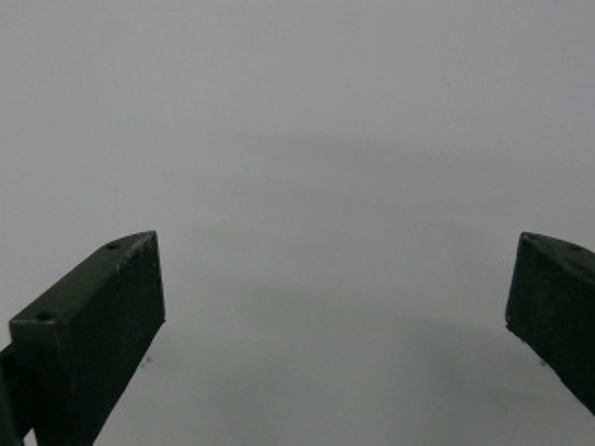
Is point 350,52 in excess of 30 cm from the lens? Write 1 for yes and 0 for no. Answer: 0
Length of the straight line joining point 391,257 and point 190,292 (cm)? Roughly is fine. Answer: 7
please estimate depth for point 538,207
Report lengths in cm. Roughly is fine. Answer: 14
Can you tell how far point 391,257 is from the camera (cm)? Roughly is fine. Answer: 13
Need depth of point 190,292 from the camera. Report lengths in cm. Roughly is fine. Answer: 13
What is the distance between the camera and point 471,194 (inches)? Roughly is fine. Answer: 6
